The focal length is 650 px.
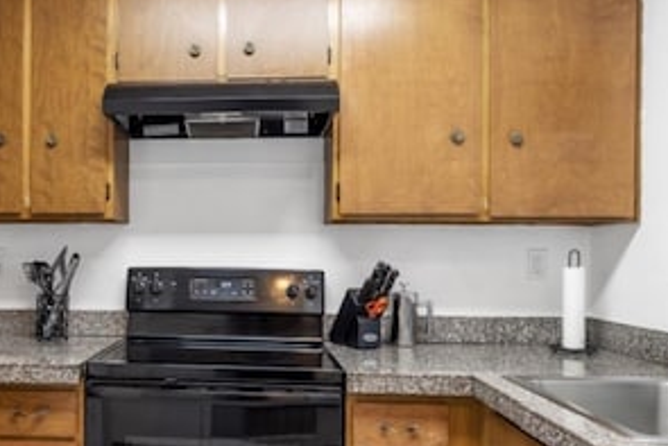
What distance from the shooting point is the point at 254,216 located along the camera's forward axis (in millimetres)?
2465

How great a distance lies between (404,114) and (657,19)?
80 centimetres

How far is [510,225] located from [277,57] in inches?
40.6

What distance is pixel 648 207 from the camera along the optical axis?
229cm

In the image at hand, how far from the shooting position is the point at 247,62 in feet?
7.27

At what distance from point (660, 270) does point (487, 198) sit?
1.78ft

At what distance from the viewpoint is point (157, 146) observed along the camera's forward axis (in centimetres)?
245

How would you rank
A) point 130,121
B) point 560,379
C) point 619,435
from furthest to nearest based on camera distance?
point 130,121 → point 560,379 → point 619,435

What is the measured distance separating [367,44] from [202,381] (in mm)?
1238

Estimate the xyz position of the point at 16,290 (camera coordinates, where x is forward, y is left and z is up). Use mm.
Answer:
(2353, 1247, -264)

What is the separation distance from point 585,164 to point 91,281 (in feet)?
5.84

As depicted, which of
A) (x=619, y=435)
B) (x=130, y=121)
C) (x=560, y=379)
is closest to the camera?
(x=619, y=435)

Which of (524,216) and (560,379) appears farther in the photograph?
(524,216)

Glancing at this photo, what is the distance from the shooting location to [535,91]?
7.62 ft

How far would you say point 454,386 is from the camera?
1866 millimetres

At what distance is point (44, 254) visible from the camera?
2.37 meters

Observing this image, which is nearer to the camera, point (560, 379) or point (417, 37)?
point (560, 379)

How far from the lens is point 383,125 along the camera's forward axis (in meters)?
2.25

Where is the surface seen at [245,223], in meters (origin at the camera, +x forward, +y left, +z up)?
(2.46, 0.35, 0.00)

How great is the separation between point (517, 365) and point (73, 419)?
1.35 m

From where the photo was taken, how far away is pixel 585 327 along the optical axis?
2452mm

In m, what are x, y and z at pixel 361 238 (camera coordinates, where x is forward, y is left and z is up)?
(2.51, -0.09, -0.07)
